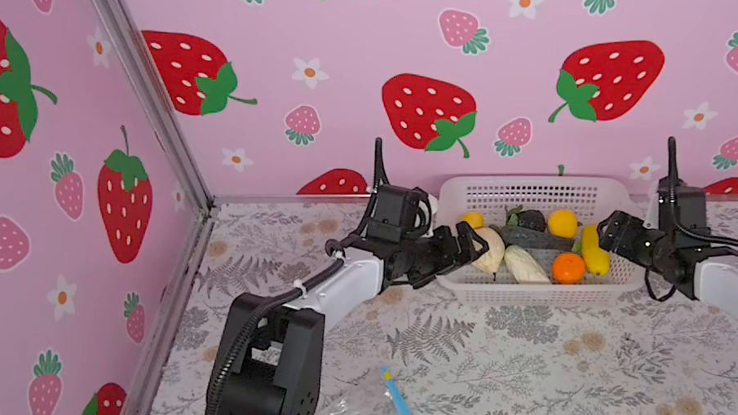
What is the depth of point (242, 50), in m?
1.015
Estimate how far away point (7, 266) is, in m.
0.738
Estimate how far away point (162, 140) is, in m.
1.117
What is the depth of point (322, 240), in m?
1.180
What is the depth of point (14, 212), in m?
0.741
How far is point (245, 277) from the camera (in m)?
1.116
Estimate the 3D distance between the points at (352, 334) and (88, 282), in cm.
40.7
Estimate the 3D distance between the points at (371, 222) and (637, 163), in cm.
64.0
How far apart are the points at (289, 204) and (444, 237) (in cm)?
46.7
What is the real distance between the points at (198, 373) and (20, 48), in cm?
53.0
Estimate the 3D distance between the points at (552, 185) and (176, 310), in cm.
74.2
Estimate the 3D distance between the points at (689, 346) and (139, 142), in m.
1.027
